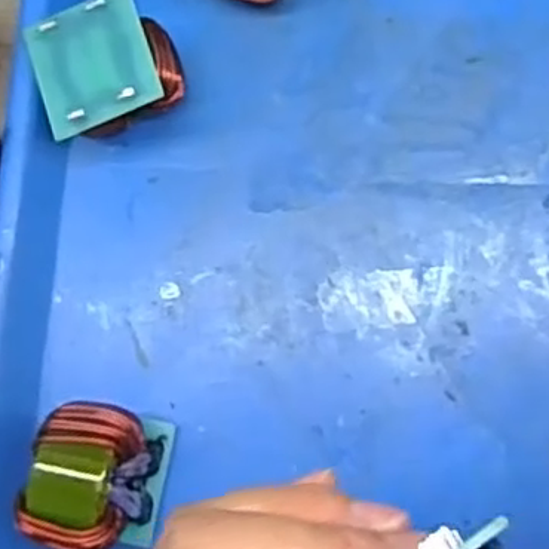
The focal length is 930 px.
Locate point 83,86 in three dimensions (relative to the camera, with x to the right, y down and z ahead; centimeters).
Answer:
(-7.0, -6.9, 34.3)

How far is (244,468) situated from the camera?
0.36 meters

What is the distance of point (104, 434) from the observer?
0.33 metres

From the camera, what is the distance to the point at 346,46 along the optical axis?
0.38 metres

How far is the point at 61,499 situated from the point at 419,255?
15.7 cm

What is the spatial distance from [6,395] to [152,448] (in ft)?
0.19

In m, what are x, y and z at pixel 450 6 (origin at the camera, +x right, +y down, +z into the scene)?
(0.072, -0.109, 0.370)

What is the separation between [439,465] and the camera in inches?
13.74

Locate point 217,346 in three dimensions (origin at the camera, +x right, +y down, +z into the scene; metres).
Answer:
(-0.022, 0.028, 0.367)

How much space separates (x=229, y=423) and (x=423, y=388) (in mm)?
75

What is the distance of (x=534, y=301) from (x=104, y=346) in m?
0.17

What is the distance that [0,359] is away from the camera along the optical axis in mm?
353

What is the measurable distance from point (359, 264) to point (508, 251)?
0.06m

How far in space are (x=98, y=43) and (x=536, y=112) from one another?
17.2cm

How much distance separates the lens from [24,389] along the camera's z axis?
362mm

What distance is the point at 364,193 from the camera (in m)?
0.37

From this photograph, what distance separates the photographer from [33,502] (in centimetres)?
32.0

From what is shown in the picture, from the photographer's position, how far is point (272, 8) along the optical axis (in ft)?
1.25
